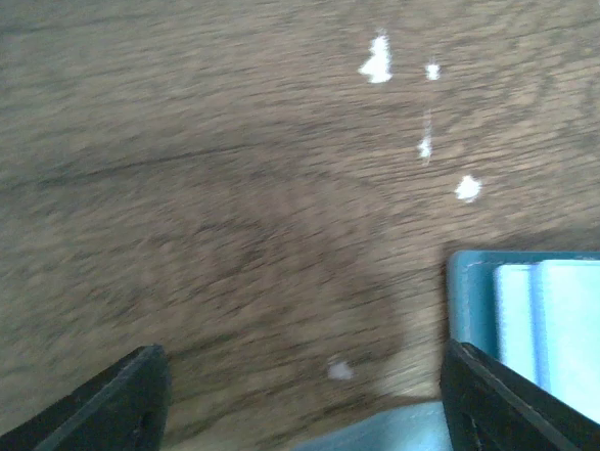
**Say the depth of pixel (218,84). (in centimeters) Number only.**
10.7

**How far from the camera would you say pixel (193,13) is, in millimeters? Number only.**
107

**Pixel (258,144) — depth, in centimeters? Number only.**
10.7

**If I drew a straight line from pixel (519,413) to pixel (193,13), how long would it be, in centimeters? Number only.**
11.7

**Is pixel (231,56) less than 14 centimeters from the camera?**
yes

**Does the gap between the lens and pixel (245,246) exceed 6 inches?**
no

